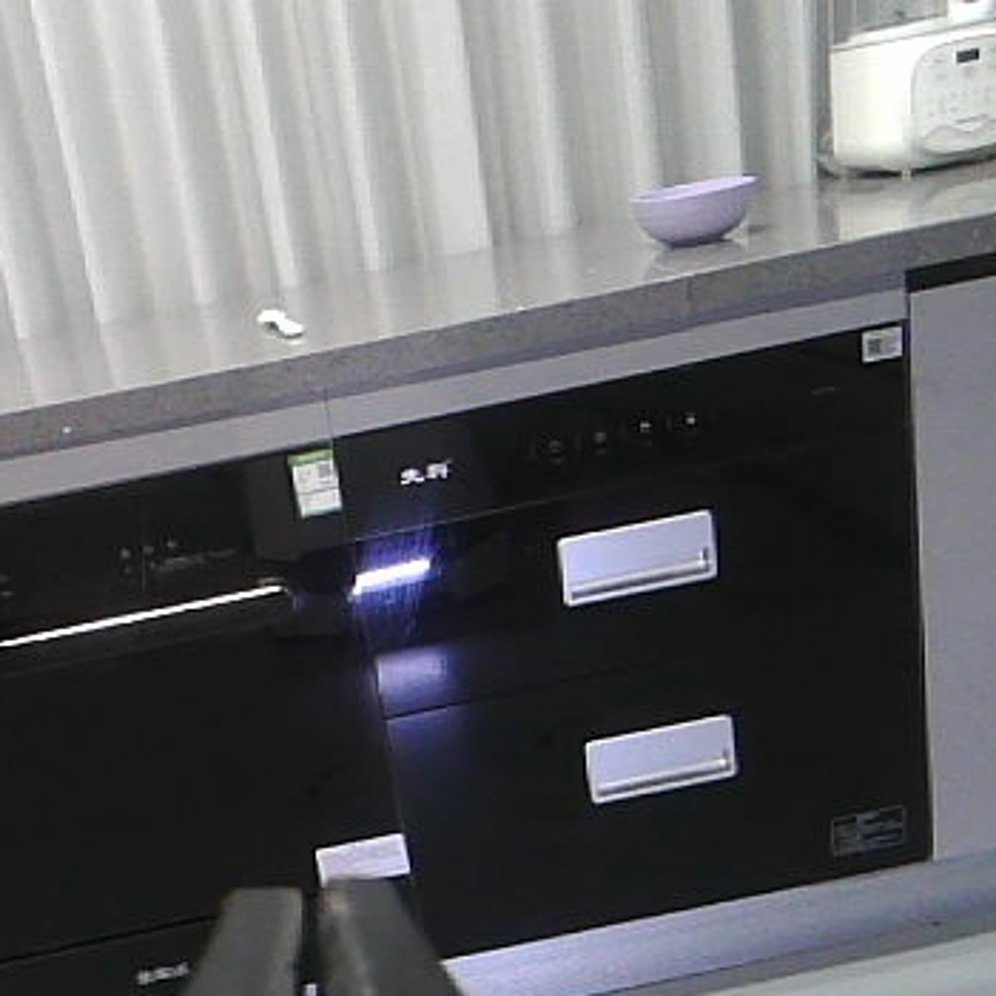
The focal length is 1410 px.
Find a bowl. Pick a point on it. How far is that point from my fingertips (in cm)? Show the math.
Where the fingertips would meet: pixel (301, 980), depth: about 12.0 cm
Bowl: pixel (695, 212), depth: about 156.5 cm
Forward = object depth - fingertip depth = 156.5 - 12.0 = 144.5 cm
Right of the fingertips: about 43.7 cm
Down from the fingertips: about -48.9 cm
Straight-line distance = sqrt(forward^2 + right^2 + down^2) = sqrt(144.5^2 + 43.7^2 + (-48.9)^2) = 158.7 cm
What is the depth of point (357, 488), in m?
1.435
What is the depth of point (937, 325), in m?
1.447
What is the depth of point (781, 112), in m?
2.042
